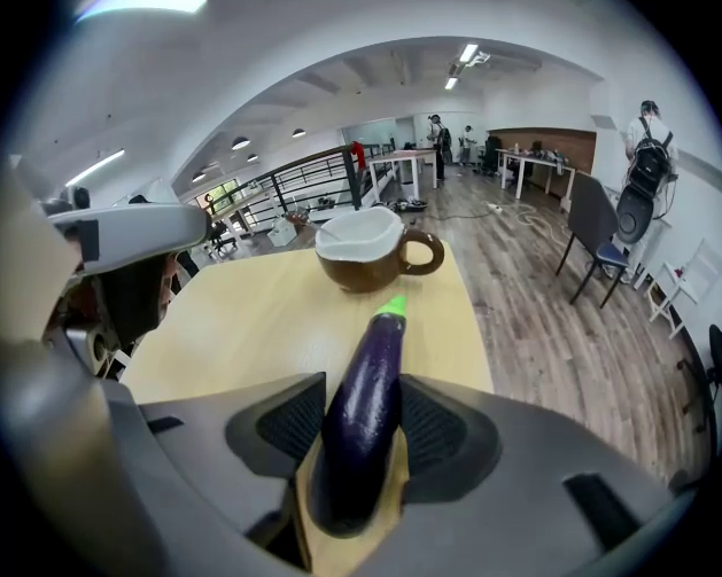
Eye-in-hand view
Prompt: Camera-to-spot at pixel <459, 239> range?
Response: I'd estimate 1.58 metres.

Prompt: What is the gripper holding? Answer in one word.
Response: Eggplant

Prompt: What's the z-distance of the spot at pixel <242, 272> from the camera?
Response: It's roughly 0.30 metres from the lens.

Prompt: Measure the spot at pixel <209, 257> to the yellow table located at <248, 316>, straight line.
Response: I get 4.16 metres.

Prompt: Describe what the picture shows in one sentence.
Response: A gripper holds a toy eggplant over a light wooden table with a brown cup on it, in a large room with desks, chairs and a few people in the background.

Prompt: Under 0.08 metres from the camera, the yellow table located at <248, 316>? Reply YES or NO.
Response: NO

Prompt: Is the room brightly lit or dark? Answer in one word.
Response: Bright

